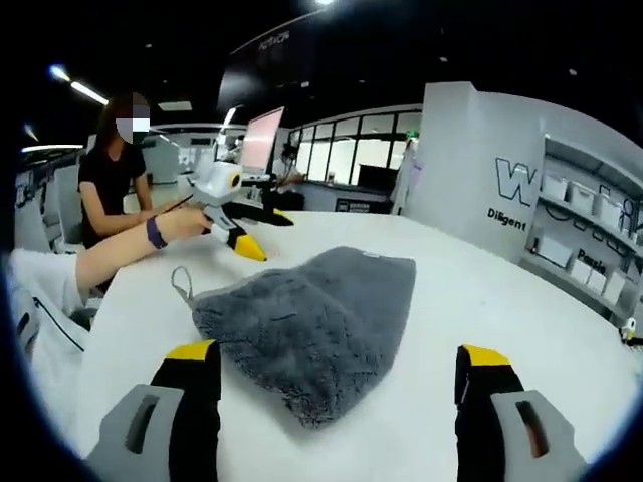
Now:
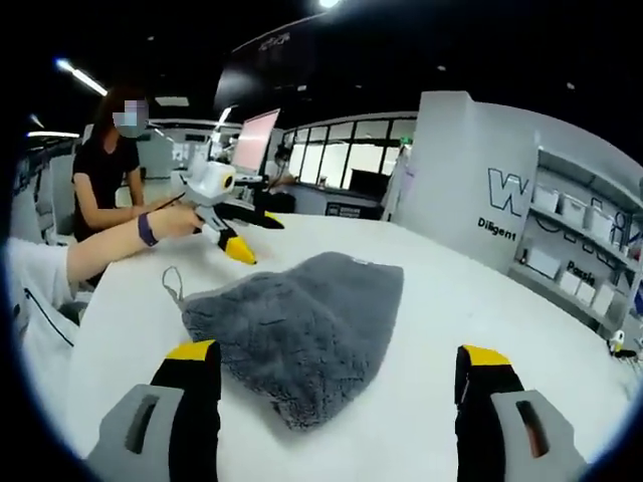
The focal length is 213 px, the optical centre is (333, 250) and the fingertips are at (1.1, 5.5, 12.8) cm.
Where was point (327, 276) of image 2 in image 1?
[338, 271]
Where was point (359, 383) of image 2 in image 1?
[372, 376]
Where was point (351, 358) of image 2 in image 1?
[364, 352]
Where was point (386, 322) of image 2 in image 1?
[399, 314]
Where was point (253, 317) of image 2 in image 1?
[264, 314]
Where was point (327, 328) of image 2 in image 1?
[338, 322]
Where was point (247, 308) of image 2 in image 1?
[258, 305]
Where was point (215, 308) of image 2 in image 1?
[224, 306]
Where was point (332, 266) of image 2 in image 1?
[343, 261]
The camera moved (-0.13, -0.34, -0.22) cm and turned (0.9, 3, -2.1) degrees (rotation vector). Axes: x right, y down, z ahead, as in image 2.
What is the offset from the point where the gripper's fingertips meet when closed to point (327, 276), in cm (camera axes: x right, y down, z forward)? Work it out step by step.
Match in image 1: (338, 271)
Lens distortion: small
Corrected for the turn = (338, 271) rotated by (-0.9, -3, 2.1) degrees = (326, 274)
Disparity in y = 274 - 276 = -2 px, too small to triangulate
Estimated depth ≈ 32.7 cm
Right of the camera = (x - centre x) * depth / focal length = (327 - 333) * 32.7 / 213 = -0.9 cm
Down from the camera = (y - centre y) * depth / focal length = (276 - 250) * 32.7 / 213 = 4.0 cm
From the fingertips = (right, down, depth) - fingertips = (-0.9, 4.0, 32.7) - (1.1, 5.5, 12.8) = (-2.0, -1.5, 19.9) cm
Between the fingers? no
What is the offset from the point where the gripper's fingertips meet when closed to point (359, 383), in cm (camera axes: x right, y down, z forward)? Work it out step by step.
Match in image 1: (372, 376)
Lens distortion: too large to triangulate
Estimated depth ≈ 14.2 cm
Right of the camera ≈ 2.0 cm
Down from the camera ≈ 10.3 cm
From the fingertips = (right, down, depth) - fingertips = (2.0, 10.3, 14.2) - (1.1, 5.5, 12.8) = (0.9, 4.8, 1.4) cm
Between the fingers? no
